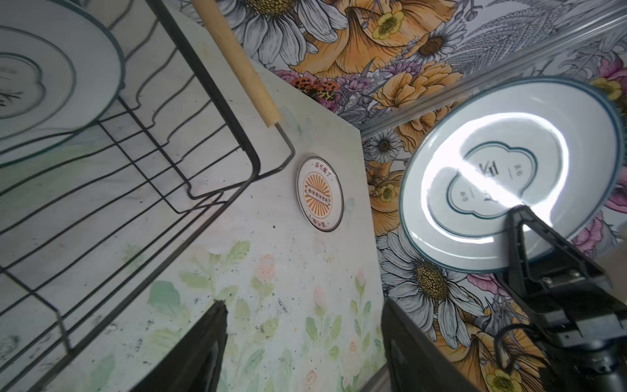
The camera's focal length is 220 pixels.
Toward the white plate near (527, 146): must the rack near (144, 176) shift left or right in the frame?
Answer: right
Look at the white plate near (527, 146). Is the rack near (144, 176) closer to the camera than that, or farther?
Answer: farther
